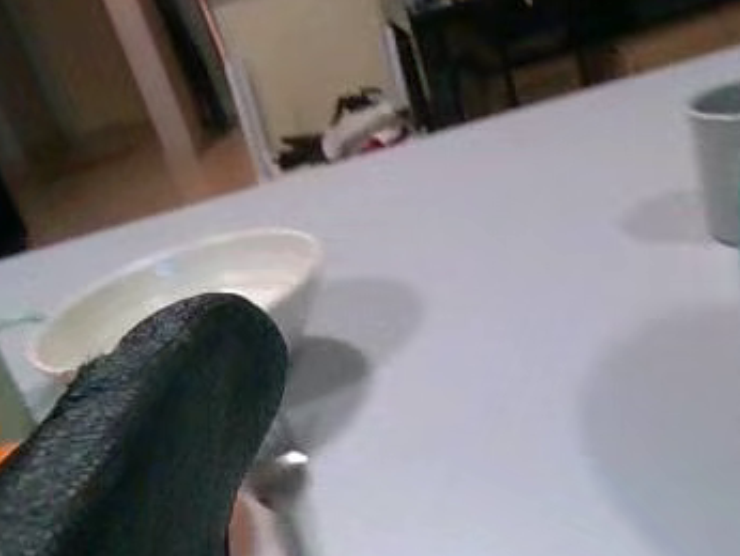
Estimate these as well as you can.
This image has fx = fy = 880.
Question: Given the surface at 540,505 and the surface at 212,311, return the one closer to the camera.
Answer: surface at 212,311

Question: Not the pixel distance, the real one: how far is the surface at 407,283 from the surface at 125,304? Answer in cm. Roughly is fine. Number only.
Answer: 17

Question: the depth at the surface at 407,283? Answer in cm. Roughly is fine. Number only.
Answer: 55

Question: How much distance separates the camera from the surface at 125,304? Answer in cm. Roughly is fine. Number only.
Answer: 52

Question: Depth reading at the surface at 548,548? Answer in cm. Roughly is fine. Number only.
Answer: 31

